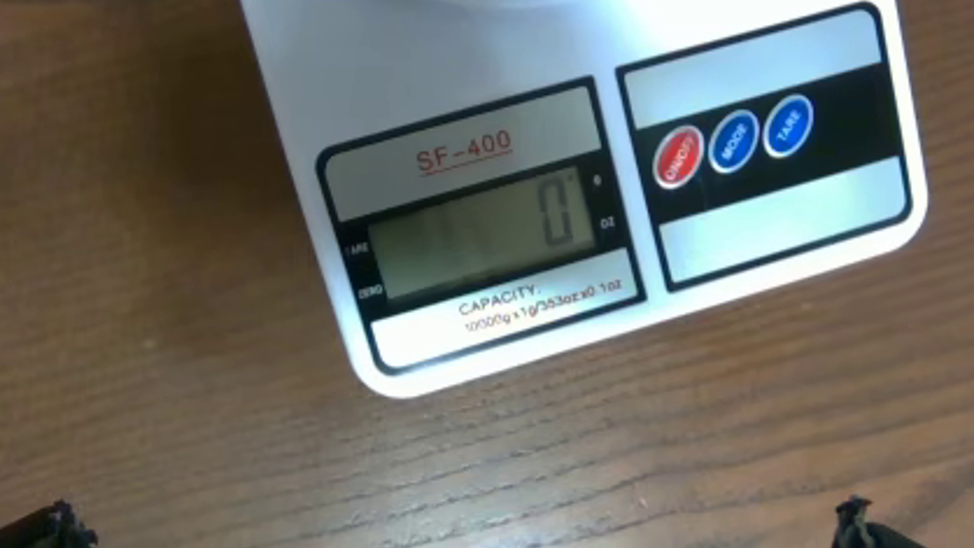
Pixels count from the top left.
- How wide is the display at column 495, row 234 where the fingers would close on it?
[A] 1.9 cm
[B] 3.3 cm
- A
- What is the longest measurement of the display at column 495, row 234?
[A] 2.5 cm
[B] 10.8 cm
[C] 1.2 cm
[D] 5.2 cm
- D
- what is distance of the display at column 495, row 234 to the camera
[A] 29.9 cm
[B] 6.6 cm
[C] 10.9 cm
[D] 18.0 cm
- D
